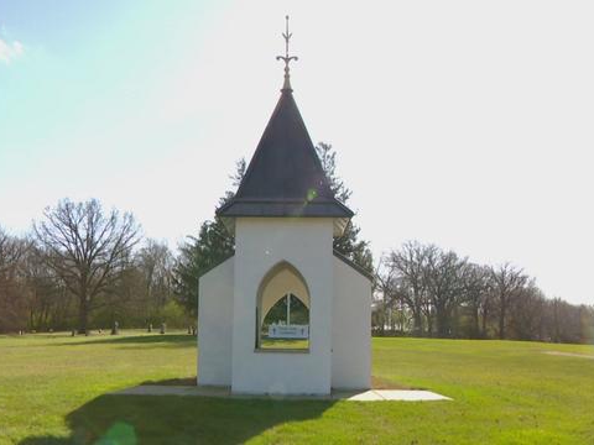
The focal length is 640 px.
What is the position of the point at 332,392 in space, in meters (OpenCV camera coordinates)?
(0.75, 3.61, 13.64)

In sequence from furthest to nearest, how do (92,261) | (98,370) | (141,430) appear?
1. (92,261)
2. (98,370)
3. (141,430)

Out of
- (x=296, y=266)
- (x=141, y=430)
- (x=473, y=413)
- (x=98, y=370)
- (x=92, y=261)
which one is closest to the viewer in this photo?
(x=141, y=430)

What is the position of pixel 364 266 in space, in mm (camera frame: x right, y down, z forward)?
(4636, 3023, 44296)

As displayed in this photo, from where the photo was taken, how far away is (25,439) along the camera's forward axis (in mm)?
8813

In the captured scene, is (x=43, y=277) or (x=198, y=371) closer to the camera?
(x=198, y=371)

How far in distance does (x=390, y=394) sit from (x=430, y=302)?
6439 cm

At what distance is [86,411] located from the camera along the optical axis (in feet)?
35.3

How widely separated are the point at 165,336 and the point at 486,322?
46.4 meters

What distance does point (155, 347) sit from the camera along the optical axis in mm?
33506

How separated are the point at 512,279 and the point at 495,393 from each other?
223 feet

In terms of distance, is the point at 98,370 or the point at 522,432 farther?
the point at 98,370

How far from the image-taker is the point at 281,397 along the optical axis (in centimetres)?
1252

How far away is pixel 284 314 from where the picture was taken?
121 ft

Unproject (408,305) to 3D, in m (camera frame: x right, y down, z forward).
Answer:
(13.21, 9.86, 76.11)

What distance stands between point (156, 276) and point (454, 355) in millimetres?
51249

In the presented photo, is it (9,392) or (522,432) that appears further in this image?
(9,392)

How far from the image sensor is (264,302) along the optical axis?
61.7ft

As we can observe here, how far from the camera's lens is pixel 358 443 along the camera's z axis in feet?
29.2

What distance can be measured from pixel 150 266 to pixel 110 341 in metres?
35.1

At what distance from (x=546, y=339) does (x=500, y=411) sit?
72203 millimetres

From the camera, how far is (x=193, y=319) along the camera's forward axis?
175ft

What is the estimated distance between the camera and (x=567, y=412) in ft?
40.1
